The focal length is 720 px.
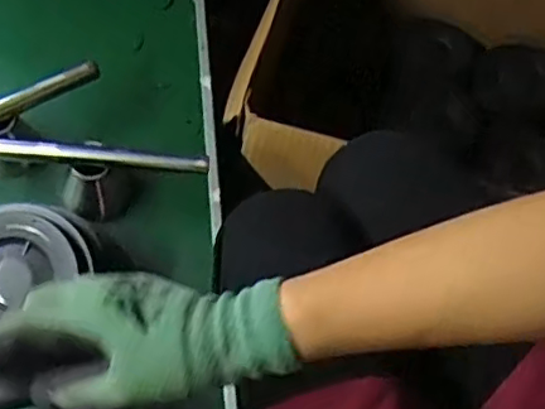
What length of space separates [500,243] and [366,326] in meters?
0.079

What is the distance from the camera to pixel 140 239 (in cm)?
65.5

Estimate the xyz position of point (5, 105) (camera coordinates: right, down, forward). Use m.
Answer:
(-0.231, -0.086, 0.605)

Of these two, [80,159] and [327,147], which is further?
[327,147]

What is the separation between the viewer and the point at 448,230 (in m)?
0.393

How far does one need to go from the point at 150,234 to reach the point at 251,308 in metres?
0.281

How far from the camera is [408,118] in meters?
1.136

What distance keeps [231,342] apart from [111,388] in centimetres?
7.0

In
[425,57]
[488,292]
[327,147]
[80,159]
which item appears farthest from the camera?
[425,57]

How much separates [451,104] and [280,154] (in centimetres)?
44.3

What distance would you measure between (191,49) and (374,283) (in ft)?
1.469

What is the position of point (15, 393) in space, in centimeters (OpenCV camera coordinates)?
(-15.7, 11.5, 42.7)

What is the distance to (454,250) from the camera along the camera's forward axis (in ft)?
1.233

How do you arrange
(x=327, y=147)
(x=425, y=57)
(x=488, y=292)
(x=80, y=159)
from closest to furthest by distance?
(x=488, y=292), (x=80, y=159), (x=327, y=147), (x=425, y=57)

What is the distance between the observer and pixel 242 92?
0.694m

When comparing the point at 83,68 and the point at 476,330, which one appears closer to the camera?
the point at 476,330

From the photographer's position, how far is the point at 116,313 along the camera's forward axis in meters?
0.383

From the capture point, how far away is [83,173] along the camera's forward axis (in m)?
0.602

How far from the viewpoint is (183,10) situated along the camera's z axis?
0.786 m

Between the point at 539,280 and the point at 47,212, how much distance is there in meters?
0.351

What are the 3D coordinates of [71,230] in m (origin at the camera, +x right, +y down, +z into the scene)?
(-0.155, 0.020, 0.543)

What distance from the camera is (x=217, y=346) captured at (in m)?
0.387
